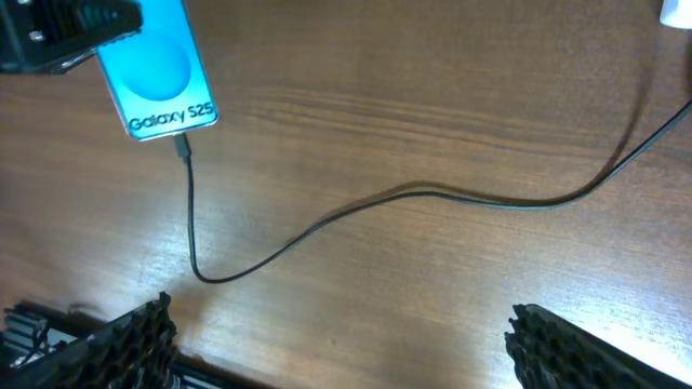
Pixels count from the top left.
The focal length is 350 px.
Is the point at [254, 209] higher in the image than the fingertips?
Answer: yes
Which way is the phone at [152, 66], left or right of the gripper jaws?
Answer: left
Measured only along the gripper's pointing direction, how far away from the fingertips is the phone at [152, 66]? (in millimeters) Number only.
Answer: 209
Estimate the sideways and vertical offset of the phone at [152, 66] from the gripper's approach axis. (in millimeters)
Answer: left 146, then up 49
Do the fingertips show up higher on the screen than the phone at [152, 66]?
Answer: no
